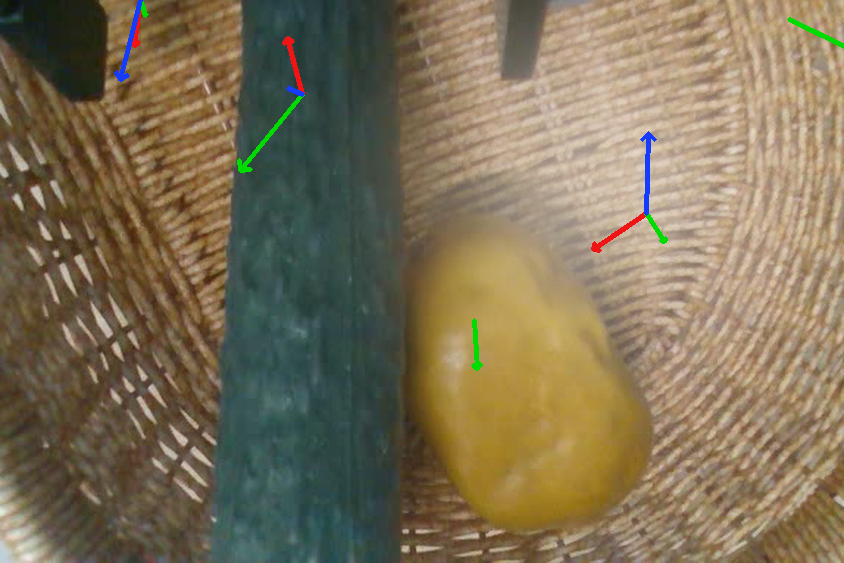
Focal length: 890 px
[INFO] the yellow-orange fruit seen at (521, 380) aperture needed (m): 0.052
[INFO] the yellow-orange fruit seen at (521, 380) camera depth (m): 0.214
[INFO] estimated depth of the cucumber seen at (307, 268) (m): 0.181
